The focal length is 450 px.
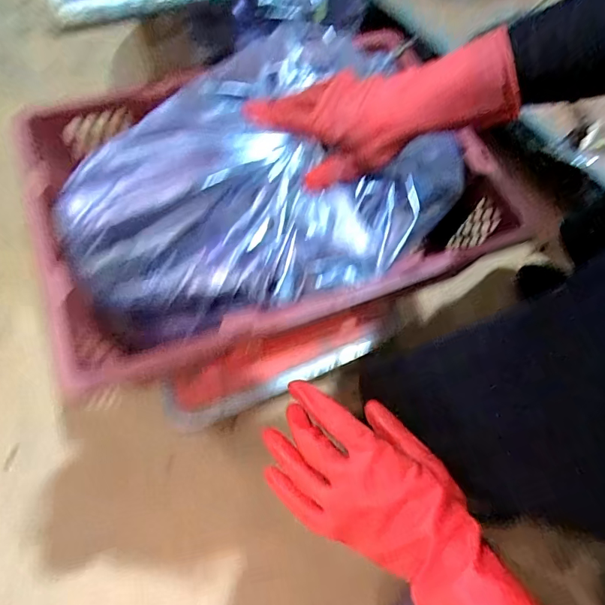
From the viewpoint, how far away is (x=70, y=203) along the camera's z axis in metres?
0.428

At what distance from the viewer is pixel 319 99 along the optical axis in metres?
0.411

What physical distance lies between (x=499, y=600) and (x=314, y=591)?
299 millimetres

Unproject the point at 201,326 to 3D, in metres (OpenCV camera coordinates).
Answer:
(-0.100, 0.023, 0.440)

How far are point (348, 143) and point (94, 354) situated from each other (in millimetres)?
302

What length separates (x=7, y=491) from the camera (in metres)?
0.533

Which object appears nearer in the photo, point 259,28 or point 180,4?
point 180,4

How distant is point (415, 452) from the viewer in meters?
0.327

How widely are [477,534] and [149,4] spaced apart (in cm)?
56.1

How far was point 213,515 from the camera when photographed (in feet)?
1.688

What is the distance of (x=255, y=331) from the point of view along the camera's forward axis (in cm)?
40.7

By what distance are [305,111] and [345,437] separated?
29.3 cm

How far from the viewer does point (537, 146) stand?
609 millimetres

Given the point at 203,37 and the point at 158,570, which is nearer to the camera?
the point at 158,570

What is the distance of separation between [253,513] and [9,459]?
1.006 feet

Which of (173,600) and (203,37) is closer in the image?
(173,600)

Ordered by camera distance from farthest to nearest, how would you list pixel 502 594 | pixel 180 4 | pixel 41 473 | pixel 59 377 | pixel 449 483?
pixel 41 473 → pixel 180 4 → pixel 59 377 → pixel 449 483 → pixel 502 594

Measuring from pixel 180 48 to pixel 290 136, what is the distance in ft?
0.980

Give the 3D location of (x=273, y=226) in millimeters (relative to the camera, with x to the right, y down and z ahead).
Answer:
(-27, -72, 421)

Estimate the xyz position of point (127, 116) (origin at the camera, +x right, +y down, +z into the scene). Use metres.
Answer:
(-0.207, -0.219, 0.525)

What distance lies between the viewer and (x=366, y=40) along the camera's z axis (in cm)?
57.8

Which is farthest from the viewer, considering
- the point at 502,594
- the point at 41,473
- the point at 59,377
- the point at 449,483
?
the point at 41,473

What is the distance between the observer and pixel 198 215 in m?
0.411
